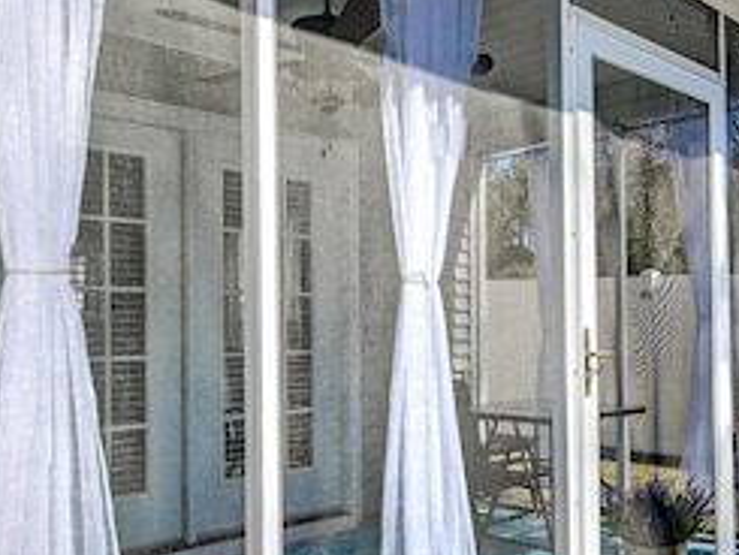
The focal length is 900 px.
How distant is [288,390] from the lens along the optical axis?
207 cm

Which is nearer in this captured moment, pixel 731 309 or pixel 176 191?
pixel 176 191

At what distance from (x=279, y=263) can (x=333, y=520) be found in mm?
692

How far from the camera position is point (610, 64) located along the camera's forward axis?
2944mm

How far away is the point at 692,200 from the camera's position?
10.9ft

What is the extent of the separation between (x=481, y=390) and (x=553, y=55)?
41.5 inches

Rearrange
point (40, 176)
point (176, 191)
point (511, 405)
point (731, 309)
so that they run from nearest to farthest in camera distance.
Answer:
point (40, 176) → point (176, 191) → point (511, 405) → point (731, 309)

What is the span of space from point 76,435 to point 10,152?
52 cm

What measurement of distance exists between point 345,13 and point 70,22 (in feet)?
2.57

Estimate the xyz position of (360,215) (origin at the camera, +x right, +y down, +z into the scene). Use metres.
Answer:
(-0.01, -0.15, 2.30)

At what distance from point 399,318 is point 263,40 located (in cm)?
75

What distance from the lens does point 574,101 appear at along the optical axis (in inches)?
109

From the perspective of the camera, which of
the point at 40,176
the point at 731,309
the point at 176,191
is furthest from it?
the point at 731,309

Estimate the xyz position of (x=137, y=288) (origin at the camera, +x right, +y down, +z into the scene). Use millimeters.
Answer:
(-519, 29, 2200)

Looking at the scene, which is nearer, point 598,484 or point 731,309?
point 598,484

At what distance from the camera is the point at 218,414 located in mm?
2084

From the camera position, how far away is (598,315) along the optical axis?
9.28 feet

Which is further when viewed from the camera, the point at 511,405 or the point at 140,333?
the point at 511,405

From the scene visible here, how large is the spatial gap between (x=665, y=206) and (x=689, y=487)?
1064mm

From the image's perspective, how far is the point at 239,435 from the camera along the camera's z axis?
201 cm

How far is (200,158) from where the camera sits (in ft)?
6.87

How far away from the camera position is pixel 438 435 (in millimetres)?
2335

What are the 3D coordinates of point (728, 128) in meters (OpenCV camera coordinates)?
(1.48, -0.62, 3.53)
